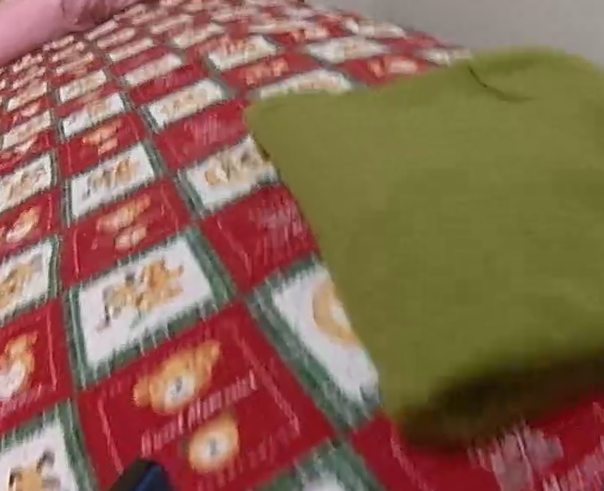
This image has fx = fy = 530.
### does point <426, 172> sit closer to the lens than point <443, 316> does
No

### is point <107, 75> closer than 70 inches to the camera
Yes

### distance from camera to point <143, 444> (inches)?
The camera depth at point <143, 444> is 7.8 inches.

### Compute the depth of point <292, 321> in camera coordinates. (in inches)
Point <292, 321> sits 9.2 inches from the camera.

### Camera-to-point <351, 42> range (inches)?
The camera depth at point <351, 42> is 23.3 inches.

